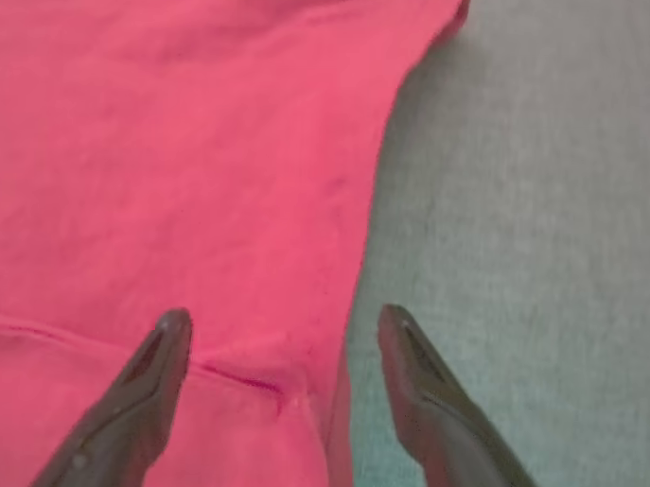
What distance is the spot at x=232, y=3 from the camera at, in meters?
Close to 0.19 meters.
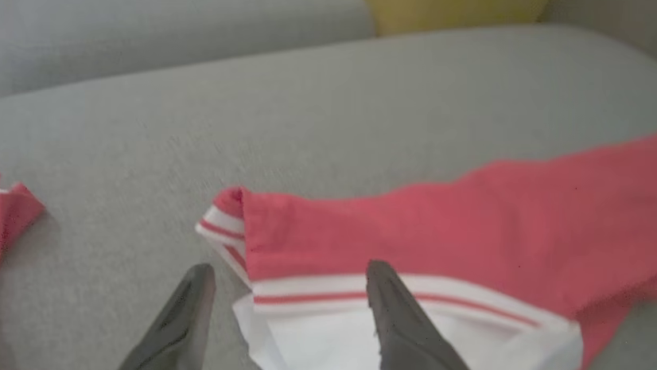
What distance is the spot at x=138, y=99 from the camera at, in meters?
Close to 0.31 meters.
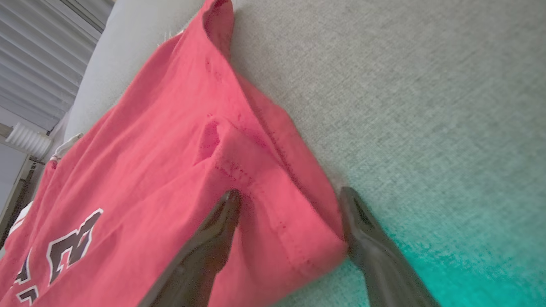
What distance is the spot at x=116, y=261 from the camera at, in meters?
Close to 0.13 meters.
